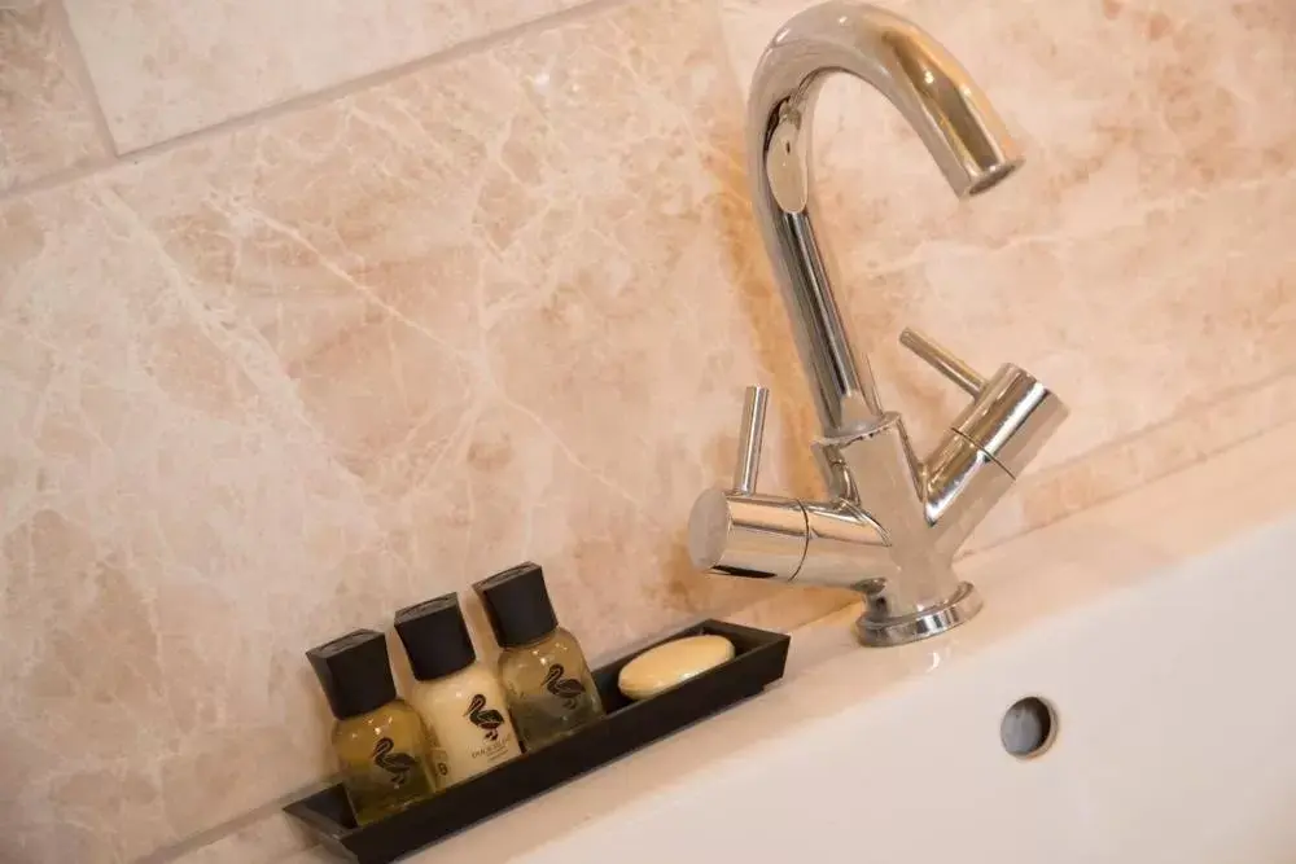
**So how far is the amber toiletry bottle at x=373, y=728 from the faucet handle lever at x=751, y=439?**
about 6.8 inches

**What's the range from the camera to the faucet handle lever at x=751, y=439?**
about 29.2 inches

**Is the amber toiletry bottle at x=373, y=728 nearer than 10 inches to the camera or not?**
no

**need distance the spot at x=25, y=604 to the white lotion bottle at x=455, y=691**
about 6.3 inches

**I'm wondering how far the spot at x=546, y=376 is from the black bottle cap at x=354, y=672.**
about 6.0 inches

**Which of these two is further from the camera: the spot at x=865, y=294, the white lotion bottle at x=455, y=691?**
the spot at x=865, y=294

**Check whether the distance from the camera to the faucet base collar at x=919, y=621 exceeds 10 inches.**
yes

